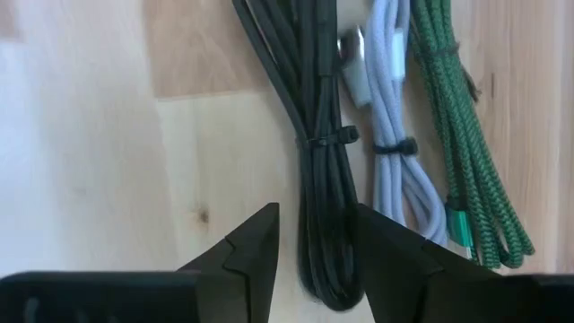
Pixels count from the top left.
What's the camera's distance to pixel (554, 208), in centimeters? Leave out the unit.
13.9
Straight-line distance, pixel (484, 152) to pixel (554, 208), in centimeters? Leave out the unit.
6.0
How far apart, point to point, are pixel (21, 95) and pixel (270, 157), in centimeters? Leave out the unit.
9.8
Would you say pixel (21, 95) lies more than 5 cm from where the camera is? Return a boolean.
True
